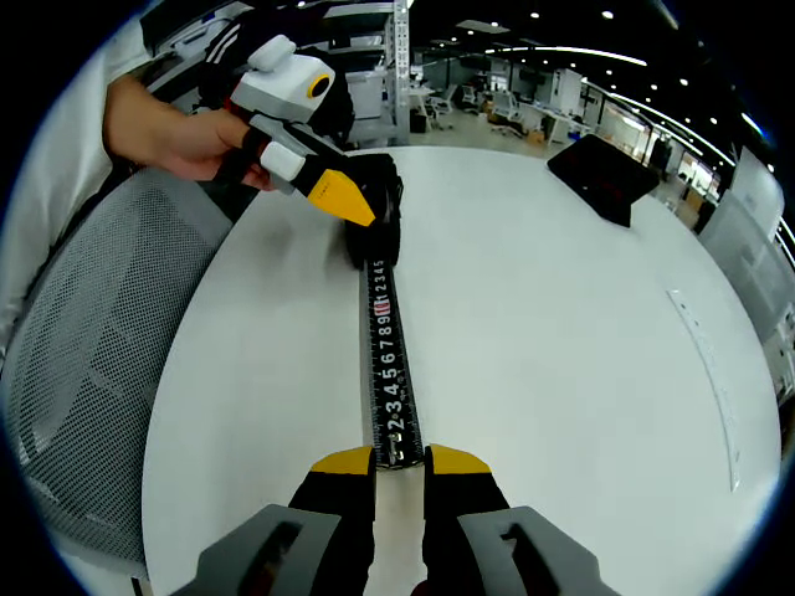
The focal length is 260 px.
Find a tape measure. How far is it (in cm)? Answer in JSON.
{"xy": [393, 409], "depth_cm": 11.9}
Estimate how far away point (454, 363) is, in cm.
17.1
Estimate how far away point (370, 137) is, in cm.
84.9
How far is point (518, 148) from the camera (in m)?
2.775
